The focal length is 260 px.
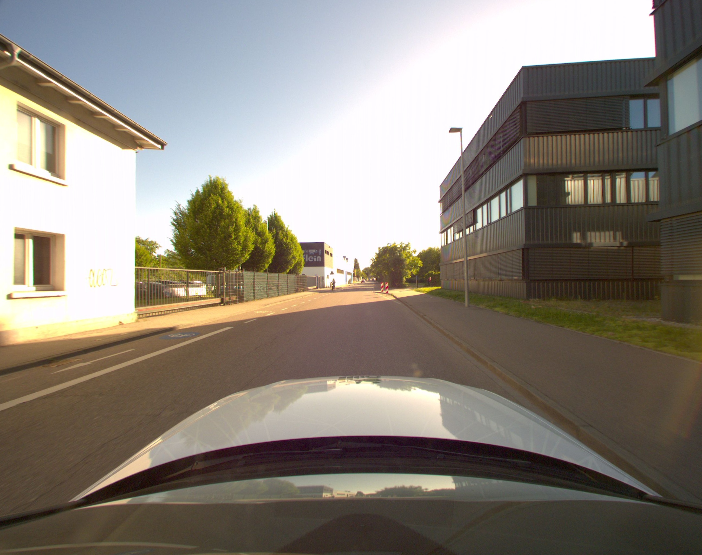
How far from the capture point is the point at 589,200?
41.3 ft

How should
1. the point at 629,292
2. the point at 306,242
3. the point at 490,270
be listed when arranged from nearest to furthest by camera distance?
1. the point at 629,292
2. the point at 490,270
3. the point at 306,242

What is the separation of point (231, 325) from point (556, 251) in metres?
14.7

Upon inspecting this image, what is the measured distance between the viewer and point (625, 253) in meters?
12.3

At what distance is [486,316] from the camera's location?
9657mm

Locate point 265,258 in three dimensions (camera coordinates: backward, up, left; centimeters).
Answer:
(-2117, 136, 733)

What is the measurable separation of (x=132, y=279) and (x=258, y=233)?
40.0 feet

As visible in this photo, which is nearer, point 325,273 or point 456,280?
point 456,280

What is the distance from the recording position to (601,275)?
40.6 ft

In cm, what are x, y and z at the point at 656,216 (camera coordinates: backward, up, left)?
(-664, 149, -761)

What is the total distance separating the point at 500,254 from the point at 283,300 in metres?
14.8

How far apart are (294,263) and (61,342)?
2034 centimetres

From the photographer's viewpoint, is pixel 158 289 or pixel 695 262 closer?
pixel 695 262

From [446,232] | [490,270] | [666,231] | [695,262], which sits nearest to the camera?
[695,262]

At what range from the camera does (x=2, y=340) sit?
5.99m

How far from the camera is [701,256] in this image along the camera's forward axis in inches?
230

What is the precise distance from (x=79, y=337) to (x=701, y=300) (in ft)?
50.4

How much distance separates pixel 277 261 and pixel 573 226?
2193cm

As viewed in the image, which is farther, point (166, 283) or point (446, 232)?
point (446, 232)

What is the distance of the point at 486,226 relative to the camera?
17.2 metres

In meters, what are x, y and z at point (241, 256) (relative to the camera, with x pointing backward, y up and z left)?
(-16.48, 1.18, 7.15)

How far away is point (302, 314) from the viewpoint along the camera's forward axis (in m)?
12.0

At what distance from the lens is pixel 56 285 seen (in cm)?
729
